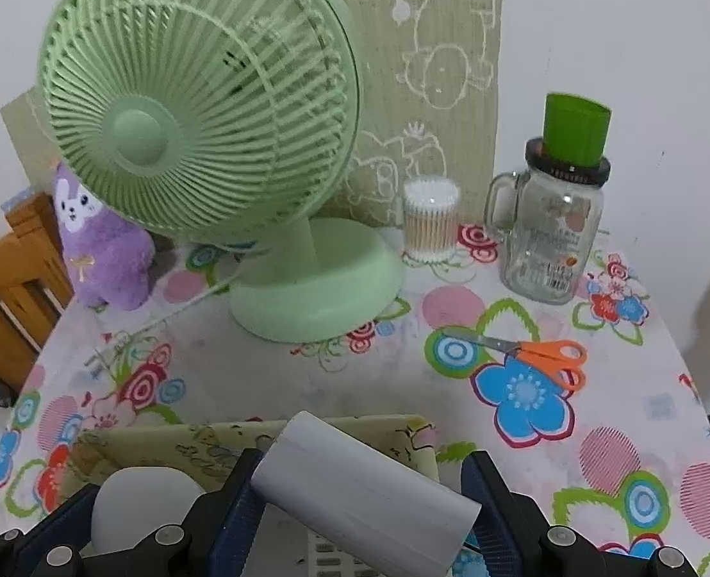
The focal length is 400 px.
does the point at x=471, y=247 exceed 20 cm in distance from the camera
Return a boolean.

true

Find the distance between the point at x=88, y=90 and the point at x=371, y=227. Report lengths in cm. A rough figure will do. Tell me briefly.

Going straight from the point at x=88, y=90 to the point at x=371, y=227 covers 35 cm.

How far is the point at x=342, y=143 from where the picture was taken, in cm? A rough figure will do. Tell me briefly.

The distance from the camera to the point at x=342, y=143 is 20 cm.

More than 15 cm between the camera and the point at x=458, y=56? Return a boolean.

true

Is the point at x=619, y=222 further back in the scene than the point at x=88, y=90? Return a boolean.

true

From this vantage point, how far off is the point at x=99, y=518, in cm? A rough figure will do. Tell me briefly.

The point at x=99, y=518 appears at a camera distance of 11 cm.

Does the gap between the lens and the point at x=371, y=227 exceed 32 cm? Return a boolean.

true

